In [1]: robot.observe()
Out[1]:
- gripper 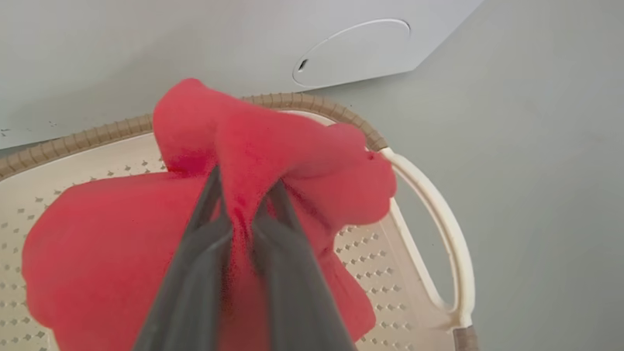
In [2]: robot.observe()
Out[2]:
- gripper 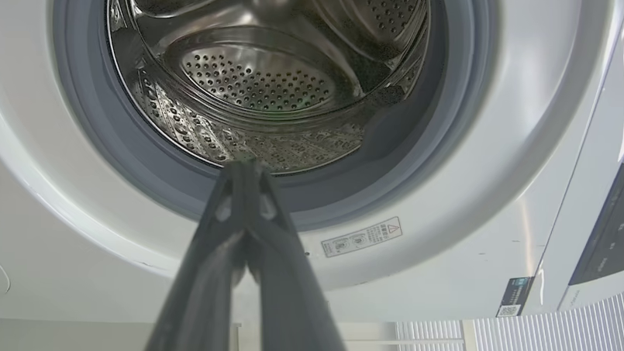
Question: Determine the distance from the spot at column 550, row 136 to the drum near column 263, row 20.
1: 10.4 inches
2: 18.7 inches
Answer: 2: 18.7 inches

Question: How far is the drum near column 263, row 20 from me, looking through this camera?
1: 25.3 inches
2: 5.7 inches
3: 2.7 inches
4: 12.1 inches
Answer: 1: 25.3 inches

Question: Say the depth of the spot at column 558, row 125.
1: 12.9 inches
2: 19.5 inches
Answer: 1: 12.9 inches

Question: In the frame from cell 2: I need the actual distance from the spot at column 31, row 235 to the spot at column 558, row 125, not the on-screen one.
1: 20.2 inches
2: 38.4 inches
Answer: 1: 20.2 inches

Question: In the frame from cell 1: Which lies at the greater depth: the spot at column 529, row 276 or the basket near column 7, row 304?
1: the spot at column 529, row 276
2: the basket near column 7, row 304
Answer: 1: the spot at column 529, row 276

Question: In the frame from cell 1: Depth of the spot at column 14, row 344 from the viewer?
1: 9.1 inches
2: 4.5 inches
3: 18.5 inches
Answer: 1: 9.1 inches

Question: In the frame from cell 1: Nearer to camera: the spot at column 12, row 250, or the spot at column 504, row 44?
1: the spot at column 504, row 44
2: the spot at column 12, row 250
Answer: 2: the spot at column 12, row 250

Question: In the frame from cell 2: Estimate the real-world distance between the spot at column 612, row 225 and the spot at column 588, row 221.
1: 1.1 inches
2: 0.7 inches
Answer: 1: 1.1 inches

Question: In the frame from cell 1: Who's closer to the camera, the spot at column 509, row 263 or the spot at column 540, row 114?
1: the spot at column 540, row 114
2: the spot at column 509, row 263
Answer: 2: the spot at column 509, row 263

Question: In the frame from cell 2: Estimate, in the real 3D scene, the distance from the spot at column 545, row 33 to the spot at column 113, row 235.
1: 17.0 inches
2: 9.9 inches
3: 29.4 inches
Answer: 1: 17.0 inches

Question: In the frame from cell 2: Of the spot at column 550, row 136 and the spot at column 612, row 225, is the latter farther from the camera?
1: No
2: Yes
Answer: 2: Yes

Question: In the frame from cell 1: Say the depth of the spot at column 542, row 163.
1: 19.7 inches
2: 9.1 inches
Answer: 1: 19.7 inches

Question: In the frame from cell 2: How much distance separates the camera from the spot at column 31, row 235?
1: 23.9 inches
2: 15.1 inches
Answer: 2: 15.1 inches

